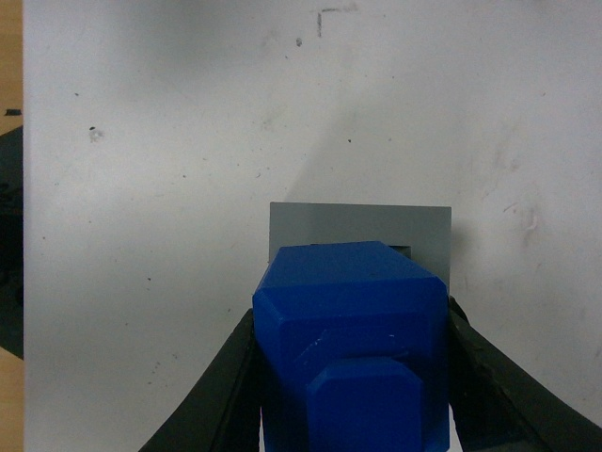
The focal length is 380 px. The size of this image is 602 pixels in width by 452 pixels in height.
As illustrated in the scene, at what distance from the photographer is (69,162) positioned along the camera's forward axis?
0.853 ft

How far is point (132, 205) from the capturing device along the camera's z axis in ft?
0.855

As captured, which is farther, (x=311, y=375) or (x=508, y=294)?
(x=508, y=294)

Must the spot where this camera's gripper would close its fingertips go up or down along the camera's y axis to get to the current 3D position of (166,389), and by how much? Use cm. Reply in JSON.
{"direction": "down", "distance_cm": 8.8}

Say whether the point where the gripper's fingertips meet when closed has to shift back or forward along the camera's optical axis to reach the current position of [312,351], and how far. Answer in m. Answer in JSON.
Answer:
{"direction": "back", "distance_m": 0.023}

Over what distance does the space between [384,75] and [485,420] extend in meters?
0.243

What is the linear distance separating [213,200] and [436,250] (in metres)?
0.152

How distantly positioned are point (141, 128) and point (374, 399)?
0.251 m

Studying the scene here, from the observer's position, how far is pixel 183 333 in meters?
0.260

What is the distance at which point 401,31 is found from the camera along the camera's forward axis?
26.6 centimetres

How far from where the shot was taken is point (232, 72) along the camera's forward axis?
0.264 m

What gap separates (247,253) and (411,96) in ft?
0.528

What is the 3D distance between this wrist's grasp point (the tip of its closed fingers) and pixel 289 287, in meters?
0.022

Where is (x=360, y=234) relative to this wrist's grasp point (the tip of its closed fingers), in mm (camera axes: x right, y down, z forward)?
(21, -20, 84)

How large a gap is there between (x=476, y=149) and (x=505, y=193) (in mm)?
38

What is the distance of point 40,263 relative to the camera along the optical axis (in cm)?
25.8

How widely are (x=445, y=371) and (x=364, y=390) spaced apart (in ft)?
0.084

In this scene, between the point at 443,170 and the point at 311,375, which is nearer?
the point at 311,375

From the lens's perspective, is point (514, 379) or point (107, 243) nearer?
point (514, 379)

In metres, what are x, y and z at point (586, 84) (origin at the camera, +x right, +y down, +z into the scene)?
(0.207, -0.106, 0.269)

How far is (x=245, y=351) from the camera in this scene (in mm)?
78

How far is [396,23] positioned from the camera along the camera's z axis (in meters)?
0.267

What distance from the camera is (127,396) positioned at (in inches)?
10.16

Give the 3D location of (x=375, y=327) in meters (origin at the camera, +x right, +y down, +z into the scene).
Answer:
(0.015, 0.020, 0.078)

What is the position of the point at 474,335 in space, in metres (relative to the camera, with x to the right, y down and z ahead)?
(0.038, 0.023, 0.082)
